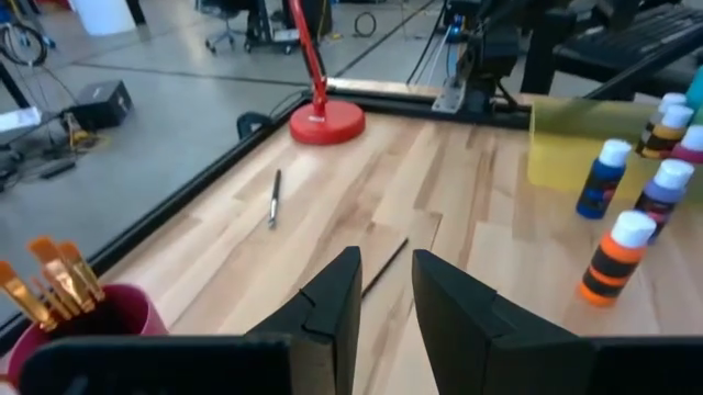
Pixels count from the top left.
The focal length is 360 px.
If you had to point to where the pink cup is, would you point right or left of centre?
left

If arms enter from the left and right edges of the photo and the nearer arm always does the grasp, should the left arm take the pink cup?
yes

